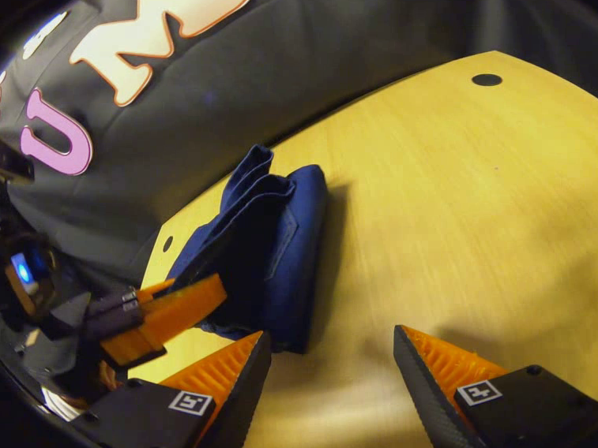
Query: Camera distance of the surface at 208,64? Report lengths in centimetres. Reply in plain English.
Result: Along the camera's viewing axis, the surface at 208,64 is 33.5 centimetres out.
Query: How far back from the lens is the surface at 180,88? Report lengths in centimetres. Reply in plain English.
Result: Along the camera's viewing axis, the surface at 180,88 is 36.9 centimetres out.
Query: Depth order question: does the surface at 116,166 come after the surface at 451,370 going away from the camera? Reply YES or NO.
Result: YES
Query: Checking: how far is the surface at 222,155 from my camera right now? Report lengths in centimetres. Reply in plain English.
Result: In this image, the depth of the surface at 222,155 is roughly 52.3 centimetres.
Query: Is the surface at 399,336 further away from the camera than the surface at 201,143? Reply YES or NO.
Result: NO
